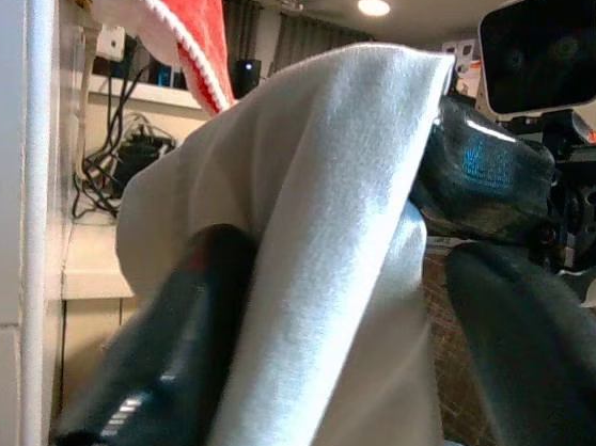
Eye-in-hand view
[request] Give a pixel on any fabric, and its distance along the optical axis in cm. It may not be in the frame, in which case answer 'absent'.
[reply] (329, 257), 7.0 cm
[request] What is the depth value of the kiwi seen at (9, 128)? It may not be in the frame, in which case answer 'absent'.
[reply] absent
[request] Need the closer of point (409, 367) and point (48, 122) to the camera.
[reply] That would be point (409, 367).
